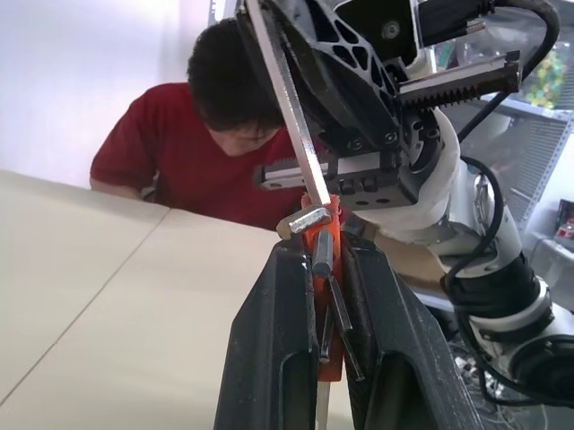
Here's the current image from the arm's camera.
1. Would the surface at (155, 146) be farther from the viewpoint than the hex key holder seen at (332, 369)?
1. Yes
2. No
1
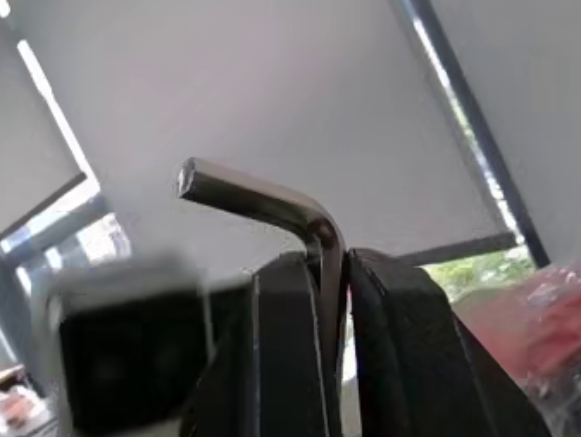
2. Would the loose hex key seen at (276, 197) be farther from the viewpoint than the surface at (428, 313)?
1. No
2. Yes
2
